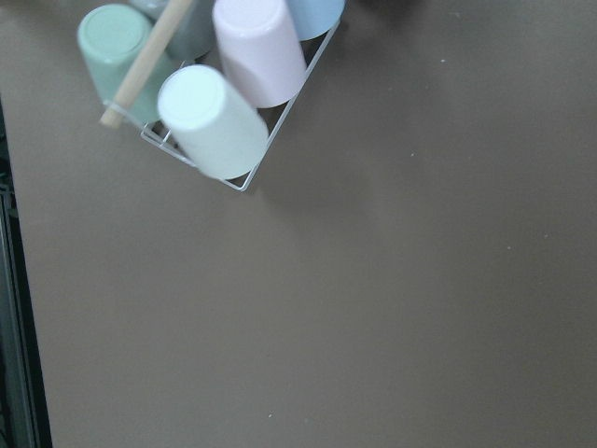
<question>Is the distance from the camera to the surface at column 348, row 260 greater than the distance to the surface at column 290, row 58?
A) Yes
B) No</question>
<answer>A)</answer>
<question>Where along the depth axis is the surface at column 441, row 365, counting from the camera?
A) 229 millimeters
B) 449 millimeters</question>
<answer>B)</answer>
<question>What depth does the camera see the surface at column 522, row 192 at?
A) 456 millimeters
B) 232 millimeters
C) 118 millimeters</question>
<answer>A)</answer>
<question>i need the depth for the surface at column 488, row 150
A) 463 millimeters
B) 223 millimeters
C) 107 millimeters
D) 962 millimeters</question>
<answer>A)</answer>
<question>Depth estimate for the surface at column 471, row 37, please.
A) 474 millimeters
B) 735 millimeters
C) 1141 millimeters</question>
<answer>A)</answer>
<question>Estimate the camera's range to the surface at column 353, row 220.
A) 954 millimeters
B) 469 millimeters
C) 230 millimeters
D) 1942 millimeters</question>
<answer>B)</answer>
